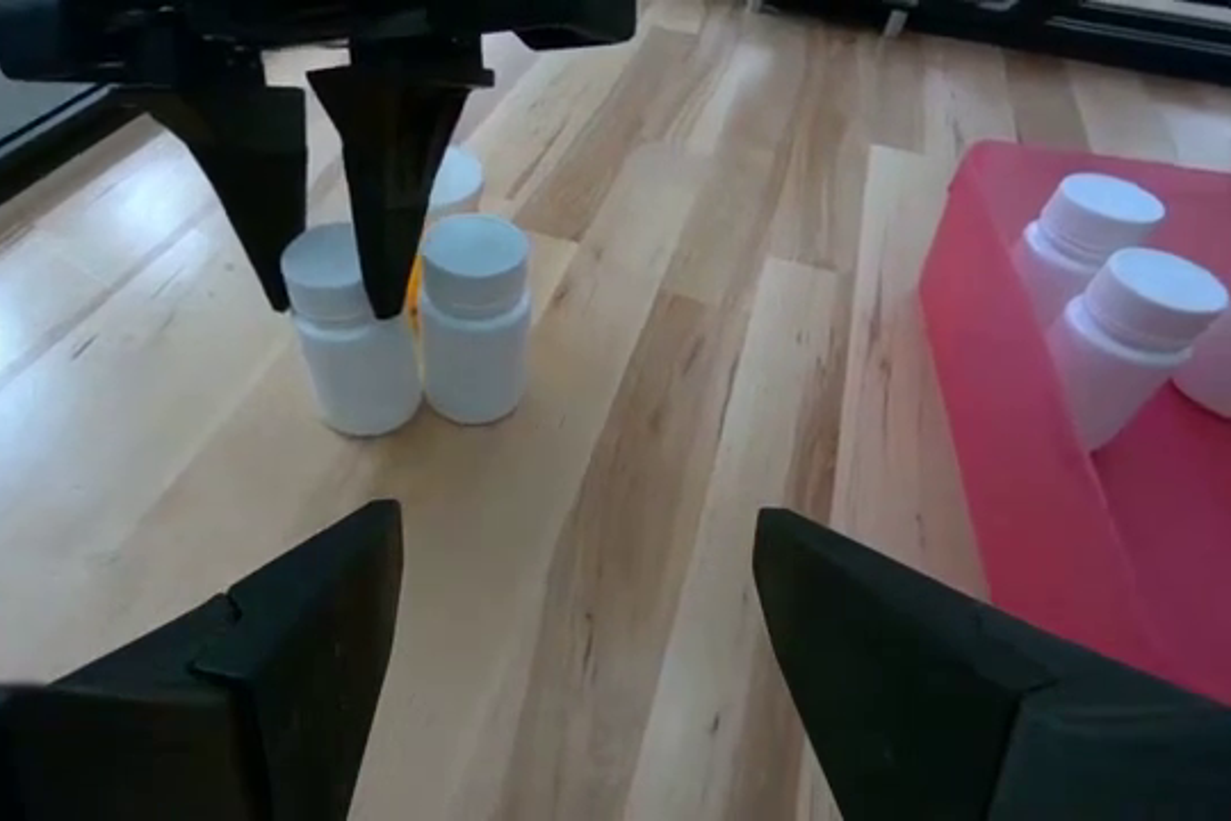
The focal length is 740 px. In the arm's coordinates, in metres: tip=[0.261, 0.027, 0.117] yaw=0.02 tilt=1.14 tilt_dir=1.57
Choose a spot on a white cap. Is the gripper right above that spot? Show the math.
White cap: at (1159, 297)
Going straight down, the gripper lands at: (535, 816)
Gap right in the image: about 0.204 m
Gap up in the image: about 0.136 m
Image right, in the arm's axes = (cos(yaw), sin(yaw)) = (cos(0.02), sin(0.02)) = (1.000, 0.020)
Image up, in the arm's axes = (-sin(yaw), cos(yaw)) = (-0.020, 1.000)
Move = gap right * image right + gap up * image up = 0.204 * (1.000, 0.020) + 0.136 * (-0.020, 1.000) = (0.201, 0.140) m
Target = tip + move = (0.261, 0.027) + (0.201, 0.140) = (0.462, 0.167) m
Distance to move = sqrt(0.201^2 + 0.140^2) = 0.245 m
Lined up (within 0.02 m)? 0.245 >= 0.02, so no
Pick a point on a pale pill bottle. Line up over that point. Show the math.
Pale pill bottle: at (359, 350)
Going straight down, the gripper lands at: (535, 816)
Gap right in the image: about -0.061 m
Gap up in the image: about 0.126 m
Image right, in the arm's axes = (cos(yaw), sin(yaw)) = (cos(0.02), sin(0.02)) = (1.000, 0.020)
Image up, in the arm's axes = (-sin(yaw), cos(yaw)) = (-0.020, 1.000)
Move = gap right * image right + gap up * image up = -0.061 * (1.000, 0.020) + 0.126 * (-0.020, 1.000) = (-0.064, 0.125) m
Target = tip + move = (0.261, 0.027) + (-0.064, 0.125) = (0.197, 0.152) m
Distance to move = sqrt((-0.064)^2 + 0.125^2) = 0.140 m
Already lined up (within 0.02 m)? 0.140 >= 0.02, so no
